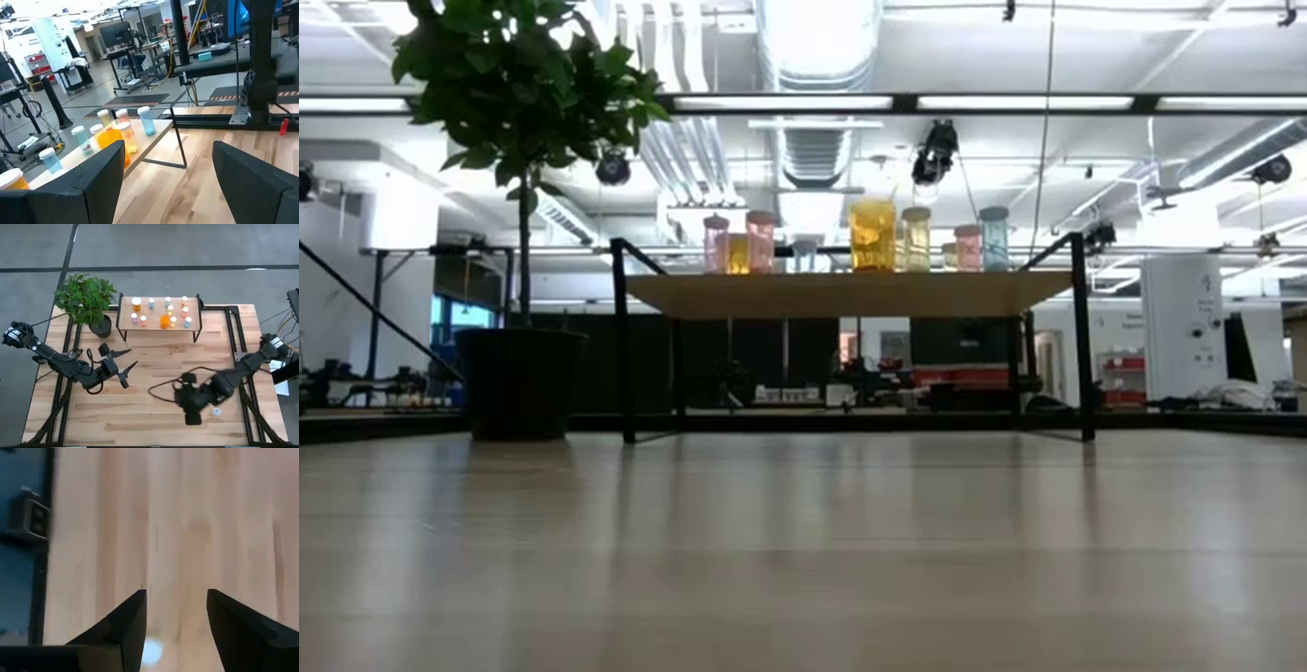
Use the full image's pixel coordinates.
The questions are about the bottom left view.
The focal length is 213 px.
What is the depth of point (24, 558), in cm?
29.6
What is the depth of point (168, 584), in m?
0.293
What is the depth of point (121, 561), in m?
0.298
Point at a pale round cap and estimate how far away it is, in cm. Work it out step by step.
Pixel: (152, 651)
Endpoints: (150, 666), (155, 637)
Apparent size = √((155 - 150)² + (666 - 637)²) = 29 px
Actual size ≈ 3.9 cm
Depth = focal length × actual size / apparent size = 213 × 3.9 / 29 = 28.6 cm
